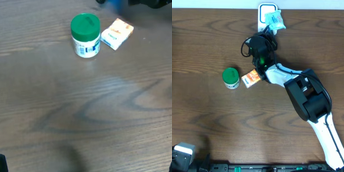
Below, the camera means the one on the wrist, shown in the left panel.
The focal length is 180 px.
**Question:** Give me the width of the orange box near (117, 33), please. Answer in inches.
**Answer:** 3.0 in

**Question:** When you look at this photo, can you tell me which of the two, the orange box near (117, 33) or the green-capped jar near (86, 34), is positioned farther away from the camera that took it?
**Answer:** the orange box

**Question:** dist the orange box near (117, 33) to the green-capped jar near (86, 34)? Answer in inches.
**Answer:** 4.2 in

